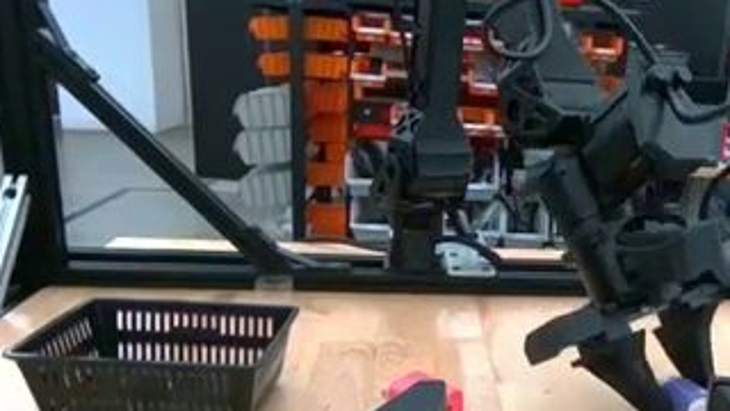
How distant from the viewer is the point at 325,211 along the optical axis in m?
2.790

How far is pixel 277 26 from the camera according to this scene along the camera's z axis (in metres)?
2.722

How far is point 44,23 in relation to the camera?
2.391 feet

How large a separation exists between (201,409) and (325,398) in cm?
9.2

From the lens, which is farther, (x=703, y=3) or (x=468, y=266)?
(x=703, y=3)

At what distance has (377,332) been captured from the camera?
65.1 centimetres

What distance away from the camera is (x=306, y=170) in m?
2.778

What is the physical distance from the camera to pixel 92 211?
390.4cm

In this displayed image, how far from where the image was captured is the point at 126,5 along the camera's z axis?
5329 mm

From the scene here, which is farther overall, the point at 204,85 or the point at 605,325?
the point at 204,85

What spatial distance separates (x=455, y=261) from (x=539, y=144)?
0.895 feet

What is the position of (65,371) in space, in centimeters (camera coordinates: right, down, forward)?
(-17.8, 10.1, 47.5)

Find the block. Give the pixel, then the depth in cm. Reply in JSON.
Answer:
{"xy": [685, 409], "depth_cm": 46.9}

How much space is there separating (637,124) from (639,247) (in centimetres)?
8.3

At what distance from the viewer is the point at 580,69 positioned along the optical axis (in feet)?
1.834

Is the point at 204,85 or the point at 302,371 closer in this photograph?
the point at 302,371

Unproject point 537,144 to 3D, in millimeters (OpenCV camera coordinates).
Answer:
(125, -44, 526)

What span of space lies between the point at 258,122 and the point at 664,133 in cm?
248.4
